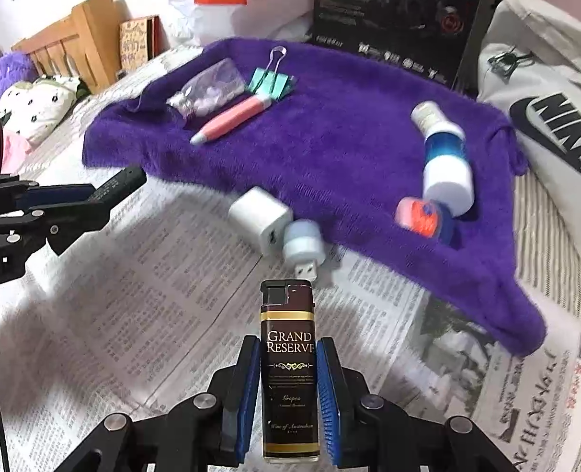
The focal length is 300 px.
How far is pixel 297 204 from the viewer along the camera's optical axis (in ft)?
0.557

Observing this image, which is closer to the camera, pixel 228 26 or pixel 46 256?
pixel 46 256

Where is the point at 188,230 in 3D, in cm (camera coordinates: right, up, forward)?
(-6.9, 0.5, 19.2)

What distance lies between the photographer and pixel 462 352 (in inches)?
5.65

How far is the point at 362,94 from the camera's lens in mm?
279

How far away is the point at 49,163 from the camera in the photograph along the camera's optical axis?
0.251 meters

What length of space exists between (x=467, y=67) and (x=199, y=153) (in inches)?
13.77

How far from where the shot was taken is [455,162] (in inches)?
6.94

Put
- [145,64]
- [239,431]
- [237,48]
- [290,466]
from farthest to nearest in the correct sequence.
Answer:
[145,64] → [237,48] → [290,466] → [239,431]

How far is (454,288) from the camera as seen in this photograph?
5.84 inches

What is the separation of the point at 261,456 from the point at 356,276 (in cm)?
11.5

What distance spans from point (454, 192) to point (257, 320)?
0.491 ft

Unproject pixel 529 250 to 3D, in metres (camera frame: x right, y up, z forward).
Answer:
(0.198, -0.005, 0.185)

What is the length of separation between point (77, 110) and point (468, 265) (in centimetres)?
48.2

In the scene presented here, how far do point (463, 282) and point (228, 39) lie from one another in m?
0.366

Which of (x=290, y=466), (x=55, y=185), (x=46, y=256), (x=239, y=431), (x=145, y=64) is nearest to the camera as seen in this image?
(x=239, y=431)

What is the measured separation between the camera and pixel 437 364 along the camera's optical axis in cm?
14.1

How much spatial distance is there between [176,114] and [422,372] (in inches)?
10.81

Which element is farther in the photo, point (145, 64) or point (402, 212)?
point (145, 64)

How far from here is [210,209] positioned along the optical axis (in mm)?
202

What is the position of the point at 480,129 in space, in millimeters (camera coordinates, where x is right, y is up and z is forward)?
(183, 110, 231)

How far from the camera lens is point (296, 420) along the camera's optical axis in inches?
3.87
